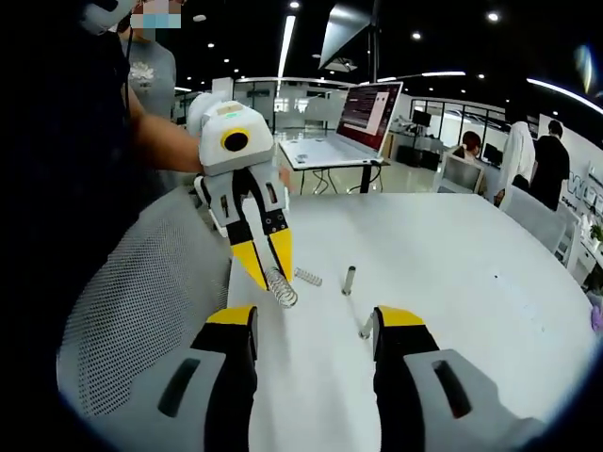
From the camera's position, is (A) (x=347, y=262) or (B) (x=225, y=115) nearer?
(B) (x=225, y=115)

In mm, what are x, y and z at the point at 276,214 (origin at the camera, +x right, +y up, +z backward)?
(-32, 7, -193)

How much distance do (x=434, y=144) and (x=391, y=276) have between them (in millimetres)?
5901

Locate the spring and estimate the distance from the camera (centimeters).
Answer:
(281, 287), 15.9 centimeters

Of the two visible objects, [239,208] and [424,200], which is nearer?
[239,208]

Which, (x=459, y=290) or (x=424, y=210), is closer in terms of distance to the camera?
(x=459, y=290)

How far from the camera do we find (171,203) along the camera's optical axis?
0.25 meters

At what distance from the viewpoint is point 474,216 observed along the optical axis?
615 millimetres

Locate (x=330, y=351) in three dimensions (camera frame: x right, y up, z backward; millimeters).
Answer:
(27, -175, -226)

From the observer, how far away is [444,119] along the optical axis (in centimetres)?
432.6

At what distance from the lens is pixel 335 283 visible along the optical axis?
338 millimetres

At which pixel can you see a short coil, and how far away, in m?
(307, 276), 0.346 m

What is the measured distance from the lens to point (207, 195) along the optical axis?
19.1cm

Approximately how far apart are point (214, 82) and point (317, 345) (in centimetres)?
666.4

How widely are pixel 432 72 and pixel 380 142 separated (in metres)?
5.26

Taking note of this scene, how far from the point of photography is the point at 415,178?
384.1 centimetres

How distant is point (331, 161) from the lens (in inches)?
20.03

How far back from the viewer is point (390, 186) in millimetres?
3169

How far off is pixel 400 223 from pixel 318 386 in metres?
0.47
